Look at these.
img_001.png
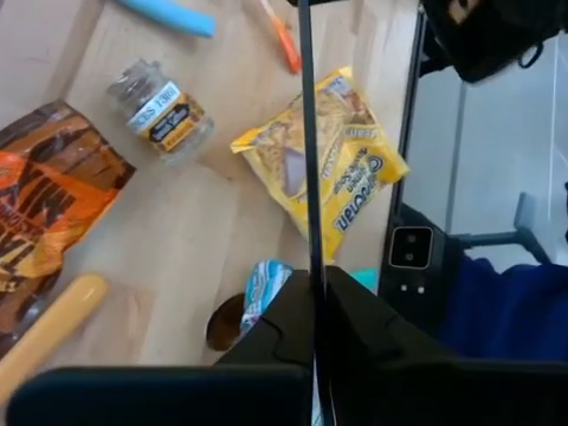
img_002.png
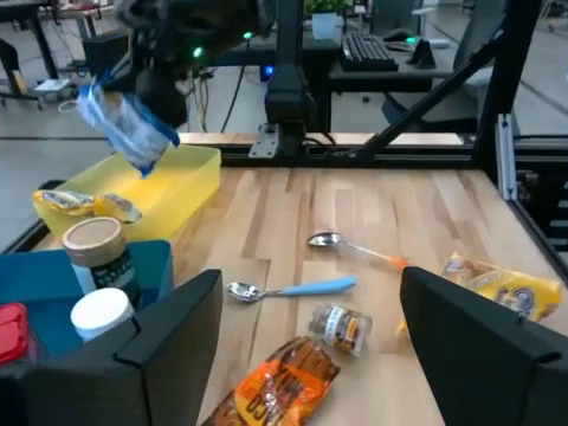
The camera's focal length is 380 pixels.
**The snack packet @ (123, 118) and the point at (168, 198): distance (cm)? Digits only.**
14.6

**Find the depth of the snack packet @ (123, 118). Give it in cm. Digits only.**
44.1

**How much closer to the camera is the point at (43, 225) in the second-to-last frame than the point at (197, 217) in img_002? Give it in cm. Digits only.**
42.6

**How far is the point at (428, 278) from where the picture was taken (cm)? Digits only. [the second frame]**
9.6

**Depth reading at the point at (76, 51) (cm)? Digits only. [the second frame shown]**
492.8

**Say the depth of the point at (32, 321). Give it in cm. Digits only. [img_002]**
44.1

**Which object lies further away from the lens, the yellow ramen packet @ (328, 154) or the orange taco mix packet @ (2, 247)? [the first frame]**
yellow ramen packet

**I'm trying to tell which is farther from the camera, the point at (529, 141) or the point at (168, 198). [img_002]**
point at (529, 141)

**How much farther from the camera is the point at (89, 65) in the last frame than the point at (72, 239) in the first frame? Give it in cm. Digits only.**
411.5

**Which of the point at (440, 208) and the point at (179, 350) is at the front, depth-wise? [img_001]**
point at (179, 350)

